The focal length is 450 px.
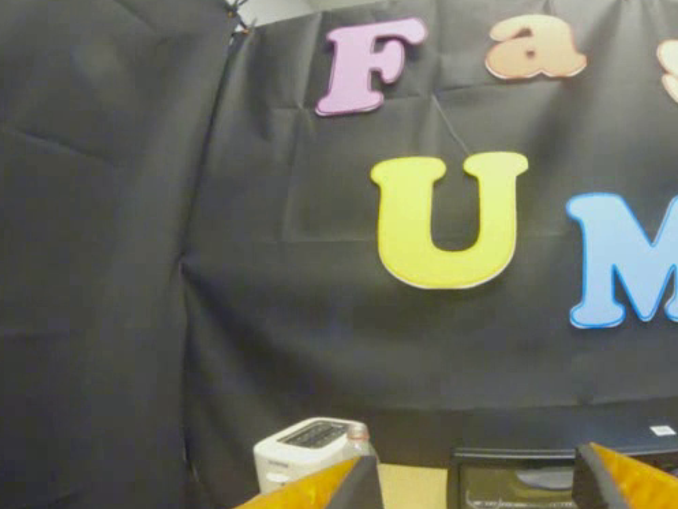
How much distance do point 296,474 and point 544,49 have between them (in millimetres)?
1210

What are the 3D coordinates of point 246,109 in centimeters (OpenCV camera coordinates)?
(-30.0, -48.1, 123.3)

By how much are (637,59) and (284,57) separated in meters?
1.033

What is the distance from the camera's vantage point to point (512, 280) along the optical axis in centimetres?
86.2

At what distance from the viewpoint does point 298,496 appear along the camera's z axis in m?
0.115

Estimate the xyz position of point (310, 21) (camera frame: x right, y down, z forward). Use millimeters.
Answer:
(-149, -858, 1256)

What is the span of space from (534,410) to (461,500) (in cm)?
34.3

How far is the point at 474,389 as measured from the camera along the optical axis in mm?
845

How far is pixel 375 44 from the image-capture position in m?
1.159

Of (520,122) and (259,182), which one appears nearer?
(520,122)

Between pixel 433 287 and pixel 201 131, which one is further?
pixel 201 131

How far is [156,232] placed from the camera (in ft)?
3.365

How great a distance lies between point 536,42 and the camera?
951mm

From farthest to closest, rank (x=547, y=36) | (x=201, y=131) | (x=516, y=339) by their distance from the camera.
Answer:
(x=201, y=131) → (x=547, y=36) → (x=516, y=339)

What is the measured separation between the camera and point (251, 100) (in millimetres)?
1243

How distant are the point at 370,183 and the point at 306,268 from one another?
27.2cm

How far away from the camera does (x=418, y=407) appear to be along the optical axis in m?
0.879

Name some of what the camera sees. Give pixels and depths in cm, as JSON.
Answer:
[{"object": "electric oven", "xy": [517, 498], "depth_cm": 48.6}, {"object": "white appliance", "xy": [308, 448], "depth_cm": 63.7}]
